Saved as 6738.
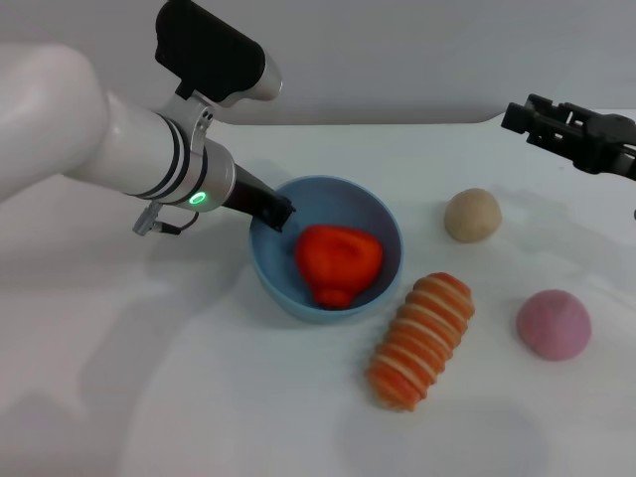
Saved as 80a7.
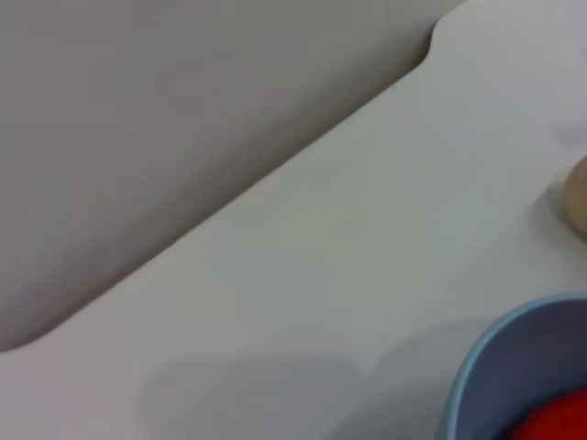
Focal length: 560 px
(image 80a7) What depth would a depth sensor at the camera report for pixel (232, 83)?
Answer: Roughly 12.3 in.
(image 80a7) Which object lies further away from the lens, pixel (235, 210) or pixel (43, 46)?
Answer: Pixel (235, 210).
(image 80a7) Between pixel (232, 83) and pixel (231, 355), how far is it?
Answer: Roughly 5.8 in.
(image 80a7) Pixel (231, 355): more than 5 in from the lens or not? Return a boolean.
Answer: True
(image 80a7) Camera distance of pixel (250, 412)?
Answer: Roughly 10.0 in.
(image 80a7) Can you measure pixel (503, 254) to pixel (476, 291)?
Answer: Roughly 1.1 in.
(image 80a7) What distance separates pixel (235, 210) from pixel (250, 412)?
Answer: Roughly 4.7 in.
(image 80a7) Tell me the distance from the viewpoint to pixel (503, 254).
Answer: Roughly 11.6 in.
